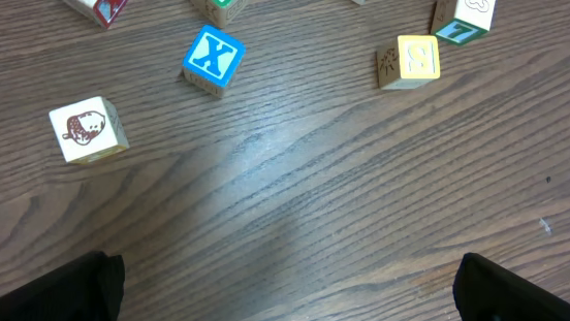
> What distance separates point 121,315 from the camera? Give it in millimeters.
212 millimeters
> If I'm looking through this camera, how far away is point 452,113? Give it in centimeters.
27.0 centimeters
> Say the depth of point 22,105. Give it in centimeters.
20.7 centimeters
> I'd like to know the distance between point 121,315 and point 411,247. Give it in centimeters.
20.7 centimeters
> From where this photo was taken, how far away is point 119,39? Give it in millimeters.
221 millimeters
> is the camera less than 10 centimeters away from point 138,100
no
